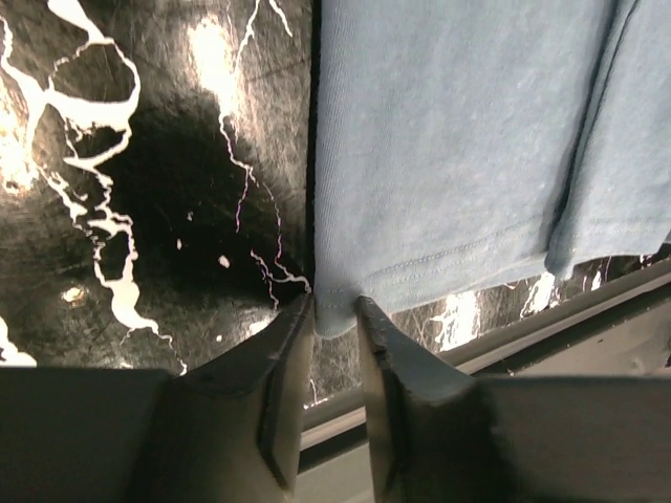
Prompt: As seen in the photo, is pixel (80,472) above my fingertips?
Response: no

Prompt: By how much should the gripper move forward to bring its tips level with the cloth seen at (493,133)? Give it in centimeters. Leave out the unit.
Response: 5.0

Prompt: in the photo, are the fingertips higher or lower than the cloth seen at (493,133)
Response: lower

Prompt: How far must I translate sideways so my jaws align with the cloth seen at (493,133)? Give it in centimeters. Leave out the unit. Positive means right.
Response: +5.9

